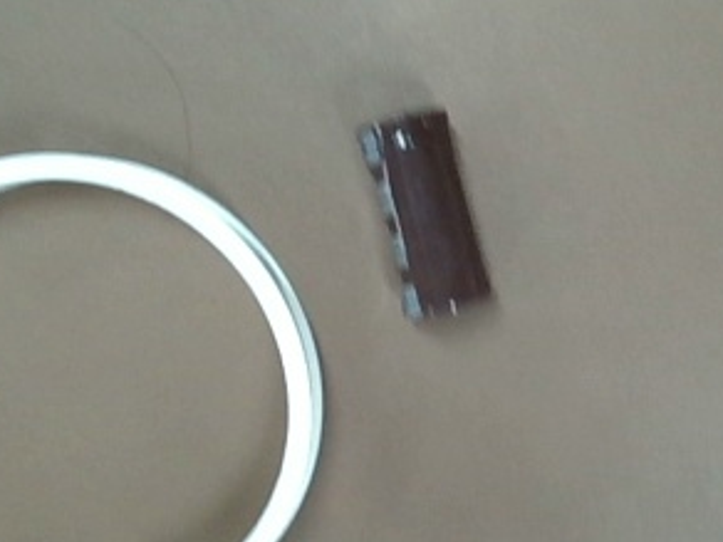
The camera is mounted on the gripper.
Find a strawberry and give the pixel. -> I don't see a strawberry.
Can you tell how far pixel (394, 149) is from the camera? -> 29.5 cm
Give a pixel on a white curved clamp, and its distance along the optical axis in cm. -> (303, 384), 30.7 cm
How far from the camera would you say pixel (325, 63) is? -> 32.2 cm
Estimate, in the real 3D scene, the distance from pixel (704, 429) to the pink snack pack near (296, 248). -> I don't see the pink snack pack anywhere in the frame.
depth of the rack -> I can't tell, because I don't see any rack.
